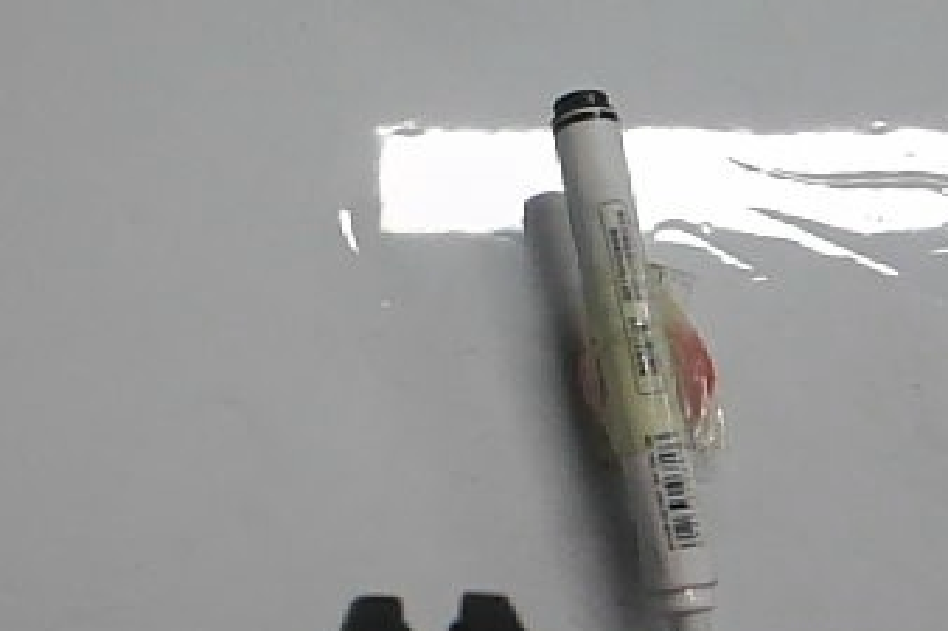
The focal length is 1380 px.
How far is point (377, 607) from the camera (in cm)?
11.0
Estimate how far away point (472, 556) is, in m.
0.298
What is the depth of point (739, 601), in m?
0.300
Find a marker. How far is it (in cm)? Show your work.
Position in the image: (646, 430)
Edges: (608, 416), (676, 401)
Apparent size = √((676 − 608)² + (416 − 401)²) = 70 px
Physical size ≈ 1.5 cm
Distance = focal length × physical size / apparent size = 1380 × 1.5 / 70 = 29.6 cm
